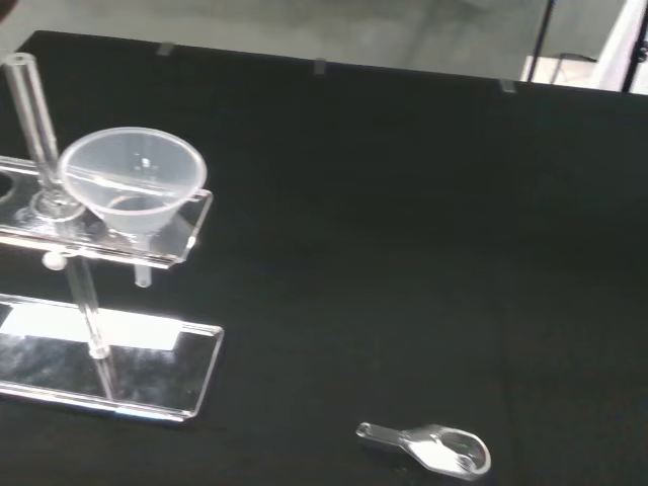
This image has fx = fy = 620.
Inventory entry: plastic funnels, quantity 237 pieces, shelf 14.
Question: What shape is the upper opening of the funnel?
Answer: The upper opening of the funnel is round.

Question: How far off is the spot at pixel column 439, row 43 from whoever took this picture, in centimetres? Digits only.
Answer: 128.1

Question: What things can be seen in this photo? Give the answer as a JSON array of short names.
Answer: ["funnel", "clear stand", "clear scoop", "black table"]

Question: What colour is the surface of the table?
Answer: Black

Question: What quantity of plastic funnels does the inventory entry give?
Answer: 237 pieces

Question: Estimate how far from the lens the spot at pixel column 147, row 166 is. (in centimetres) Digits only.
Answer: 43.7

